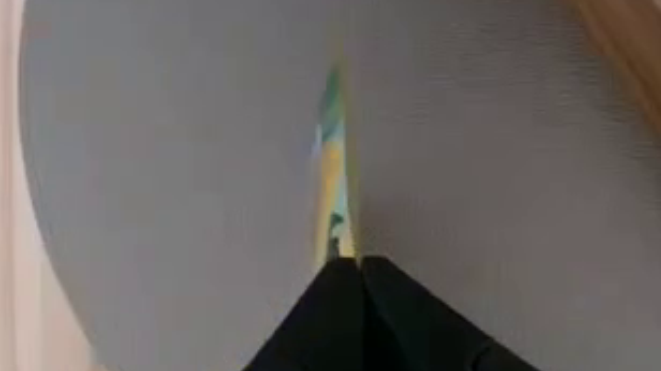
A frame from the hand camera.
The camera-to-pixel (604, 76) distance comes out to 20 cm.
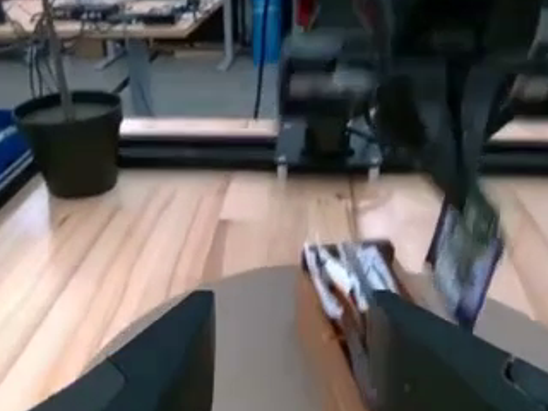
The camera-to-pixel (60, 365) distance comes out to 39 cm.
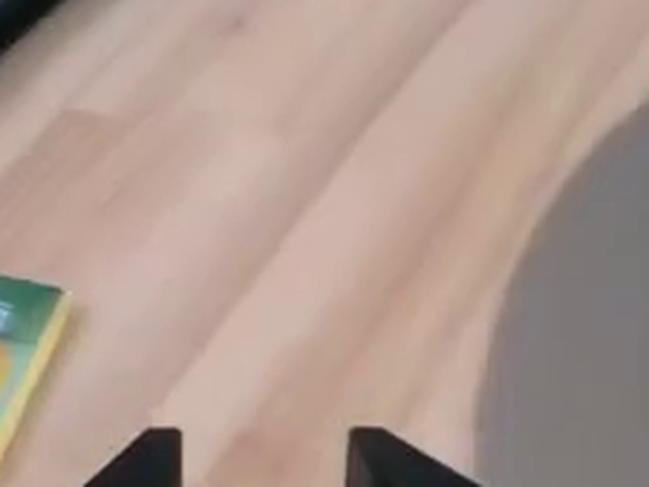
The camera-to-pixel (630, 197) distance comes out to 28 cm.
